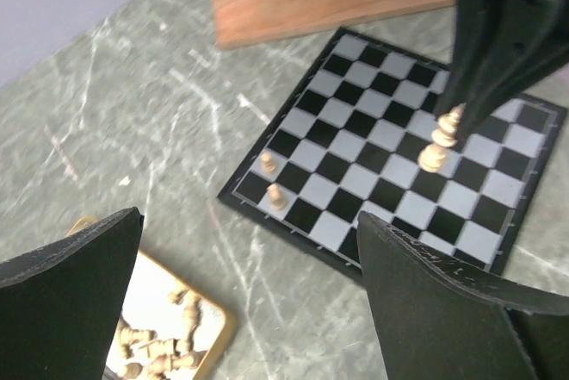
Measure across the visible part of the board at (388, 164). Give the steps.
Actual size ≈ 27.9 cm
Endpoints: (275, 117), (523, 220)
Size in the image = √((523 − 275)² + (220 − 117)²) = 269 px
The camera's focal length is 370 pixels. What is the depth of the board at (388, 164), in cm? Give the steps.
Distance = focal length × actual size / size in the image = 370 × 27.9 / 269 = 38.4 cm
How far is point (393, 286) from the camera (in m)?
0.107
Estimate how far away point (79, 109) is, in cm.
50.9
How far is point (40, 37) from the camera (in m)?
0.539
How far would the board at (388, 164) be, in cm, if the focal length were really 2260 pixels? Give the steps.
Distance = focal length × actual size / size in the image = 2260 × 27.9 / 269 = 234.4 cm
